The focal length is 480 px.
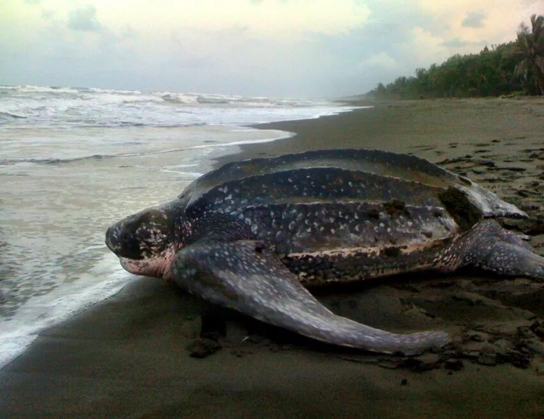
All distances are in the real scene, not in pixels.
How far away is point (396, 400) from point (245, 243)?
90 centimetres

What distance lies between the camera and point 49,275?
7.87ft

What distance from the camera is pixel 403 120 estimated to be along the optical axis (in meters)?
12.8

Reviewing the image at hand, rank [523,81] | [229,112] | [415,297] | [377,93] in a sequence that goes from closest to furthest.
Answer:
1. [415,297]
2. [229,112]
3. [523,81]
4. [377,93]

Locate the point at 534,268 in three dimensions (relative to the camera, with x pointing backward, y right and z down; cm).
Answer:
(-225, 123, 28)

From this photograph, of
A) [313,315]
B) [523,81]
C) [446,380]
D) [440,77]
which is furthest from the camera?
[440,77]

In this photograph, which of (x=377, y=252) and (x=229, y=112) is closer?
(x=377, y=252)

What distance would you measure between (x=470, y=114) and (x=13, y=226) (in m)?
13.0

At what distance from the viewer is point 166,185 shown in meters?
4.57

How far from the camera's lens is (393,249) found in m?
2.17

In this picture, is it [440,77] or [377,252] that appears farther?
[440,77]

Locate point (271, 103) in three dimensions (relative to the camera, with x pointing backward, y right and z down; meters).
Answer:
(-30.41, -0.06, -6.66)

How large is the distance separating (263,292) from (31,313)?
1.01 m

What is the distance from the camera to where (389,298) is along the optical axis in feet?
6.65

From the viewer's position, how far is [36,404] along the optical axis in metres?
1.37

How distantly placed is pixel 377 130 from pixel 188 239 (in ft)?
27.0

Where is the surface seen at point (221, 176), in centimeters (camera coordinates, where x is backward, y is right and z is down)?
(-234, -24, -16)

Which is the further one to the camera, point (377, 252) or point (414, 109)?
point (414, 109)

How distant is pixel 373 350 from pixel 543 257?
1.40m

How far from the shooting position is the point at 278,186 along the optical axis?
7.25 ft

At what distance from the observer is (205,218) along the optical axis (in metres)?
2.20

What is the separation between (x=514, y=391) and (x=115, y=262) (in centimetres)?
203

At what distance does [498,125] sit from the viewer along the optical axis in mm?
9430
